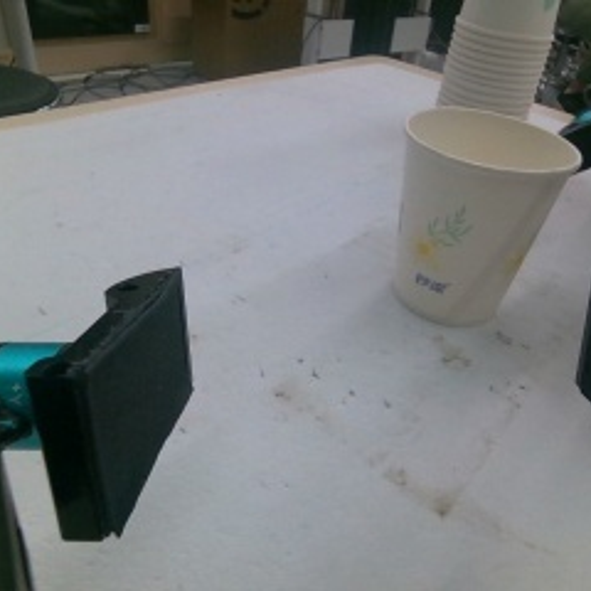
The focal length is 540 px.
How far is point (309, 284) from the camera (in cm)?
26.0
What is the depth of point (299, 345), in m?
0.23
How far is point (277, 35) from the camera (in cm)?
249.8
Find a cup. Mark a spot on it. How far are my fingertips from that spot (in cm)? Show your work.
Where the fingertips would meet: pixel (383, 330), depth ≈ 11.4 cm
Cup: pixel (488, 168), depth ≈ 19.4 cm
Forward = object depth - fingertip depth = 19.4 - 11.4 = 8.0 cm
Right of the fingertips ≈ 4.5 cm
Down from the fingertips ≈ -5.3 cm
Distance = sqrt(forward^2 + right^2 + down^2) = sqrt(8.0^2 + 4.5^2 + (-5.3)^2) = 10.6 cm
